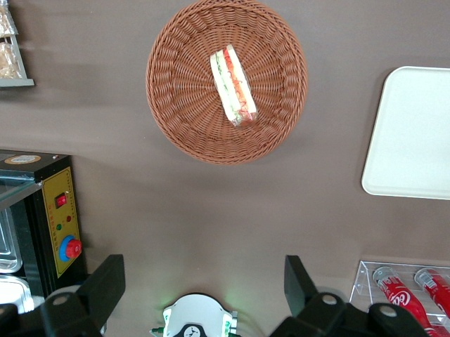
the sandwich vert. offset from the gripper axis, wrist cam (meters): up: 0.146
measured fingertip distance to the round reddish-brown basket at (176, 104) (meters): 0.441
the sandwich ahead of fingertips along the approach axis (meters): 0.320
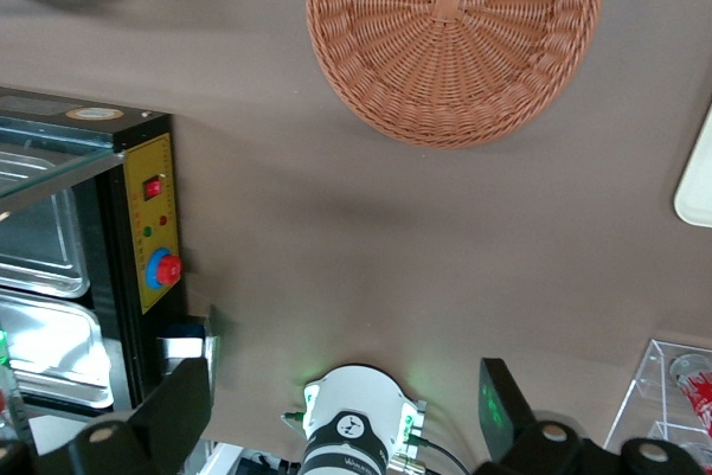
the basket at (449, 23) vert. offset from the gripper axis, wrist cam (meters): up: 0.208
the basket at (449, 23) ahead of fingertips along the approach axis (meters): 0.384
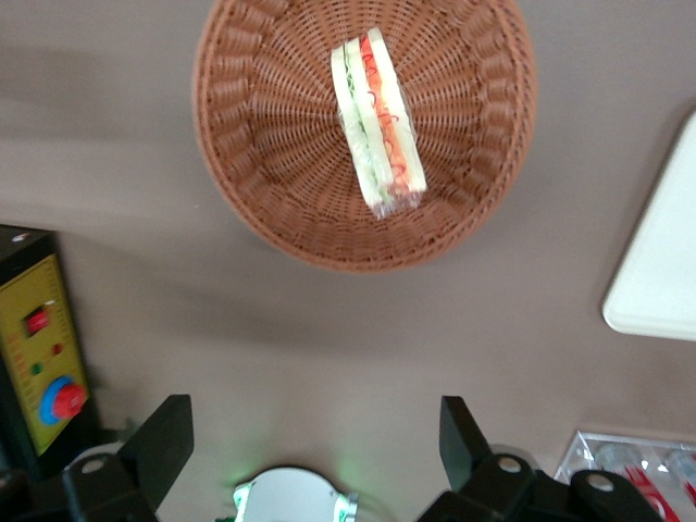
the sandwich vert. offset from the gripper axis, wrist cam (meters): up: 0.137
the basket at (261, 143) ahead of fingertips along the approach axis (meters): 0.285
